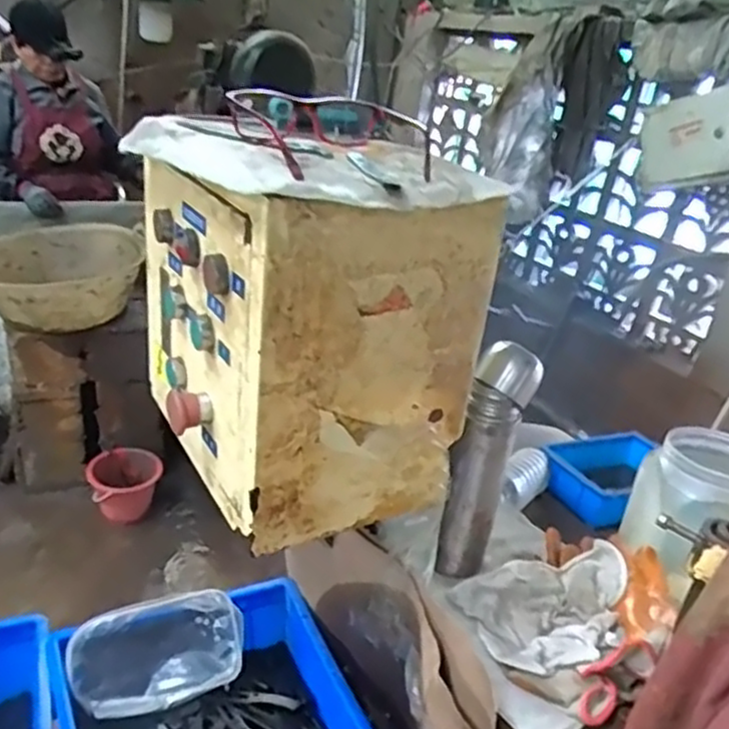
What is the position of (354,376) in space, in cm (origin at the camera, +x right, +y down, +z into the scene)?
(-0.7, 0.9, 52.7)

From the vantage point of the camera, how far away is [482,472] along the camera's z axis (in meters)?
0.710

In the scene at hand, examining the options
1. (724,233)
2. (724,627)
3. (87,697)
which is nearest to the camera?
(724,627)

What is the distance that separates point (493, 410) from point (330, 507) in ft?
0.678

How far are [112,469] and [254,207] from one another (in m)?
1.800

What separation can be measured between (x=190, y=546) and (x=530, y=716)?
5.486ft

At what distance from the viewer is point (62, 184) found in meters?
2.415

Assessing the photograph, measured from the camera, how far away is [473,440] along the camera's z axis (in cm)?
69.7

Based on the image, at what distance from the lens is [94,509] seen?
199.6cm

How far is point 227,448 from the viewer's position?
57.3cm

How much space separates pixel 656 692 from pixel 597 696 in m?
0.068

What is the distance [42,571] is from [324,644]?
1.395 metres

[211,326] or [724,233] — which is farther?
[724,233]

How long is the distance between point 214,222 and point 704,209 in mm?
2407

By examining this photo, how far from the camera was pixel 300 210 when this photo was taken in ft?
1.469

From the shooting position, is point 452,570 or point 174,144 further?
point 452,570

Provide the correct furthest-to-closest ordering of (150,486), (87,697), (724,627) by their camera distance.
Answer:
(150,486), (87,697), (724,627)

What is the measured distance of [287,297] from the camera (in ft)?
1.538

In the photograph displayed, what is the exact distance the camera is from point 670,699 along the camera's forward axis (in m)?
0.525

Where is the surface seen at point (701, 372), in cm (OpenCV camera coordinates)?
(125.1, 2.8, 262.2)

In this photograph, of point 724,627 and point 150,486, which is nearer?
point 724,627

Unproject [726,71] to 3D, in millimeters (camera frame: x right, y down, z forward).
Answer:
(1171, -948, 2305)

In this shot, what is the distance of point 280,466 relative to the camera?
0.528 meters
